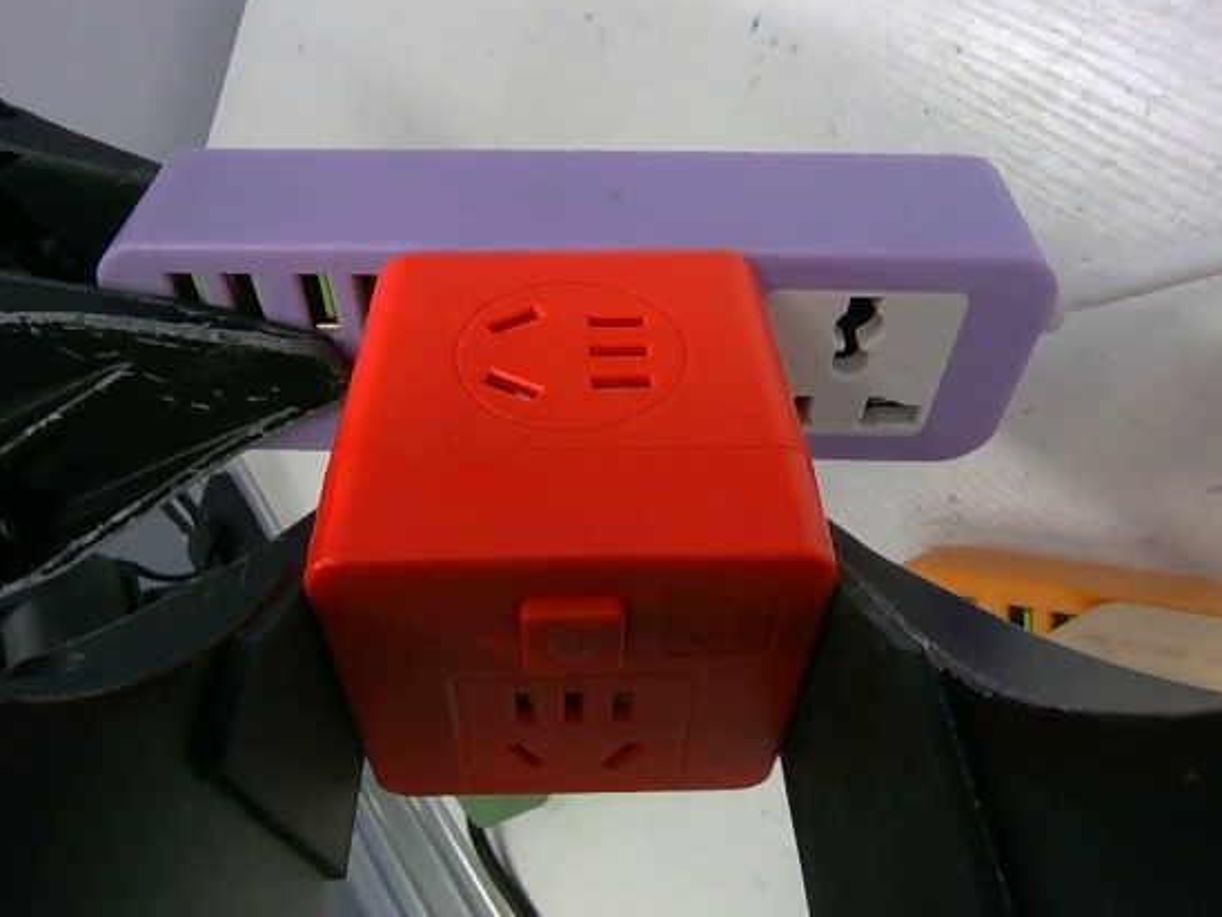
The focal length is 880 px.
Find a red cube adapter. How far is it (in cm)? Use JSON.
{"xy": [573, 573], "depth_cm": 9.3}
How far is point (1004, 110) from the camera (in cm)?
23.1
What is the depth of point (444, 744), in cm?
11.4
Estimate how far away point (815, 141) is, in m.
0.27
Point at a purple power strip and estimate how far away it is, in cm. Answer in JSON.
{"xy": [237, 228], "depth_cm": 14.2}
